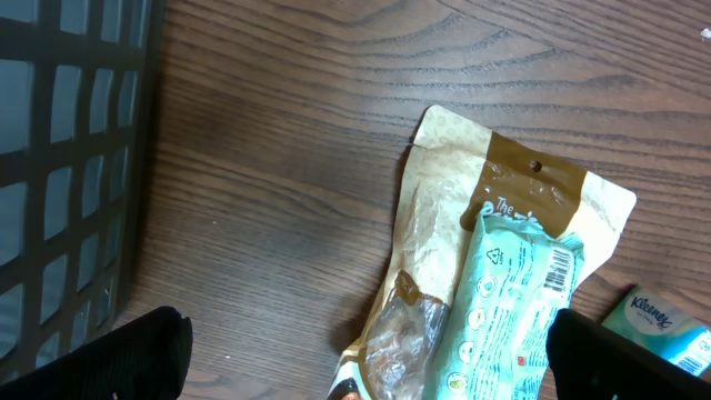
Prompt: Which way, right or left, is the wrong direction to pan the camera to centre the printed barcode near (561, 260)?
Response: left

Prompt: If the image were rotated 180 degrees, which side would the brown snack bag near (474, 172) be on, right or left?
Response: left

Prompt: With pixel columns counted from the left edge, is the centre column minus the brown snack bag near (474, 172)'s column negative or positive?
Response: negative

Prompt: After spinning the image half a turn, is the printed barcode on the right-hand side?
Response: no

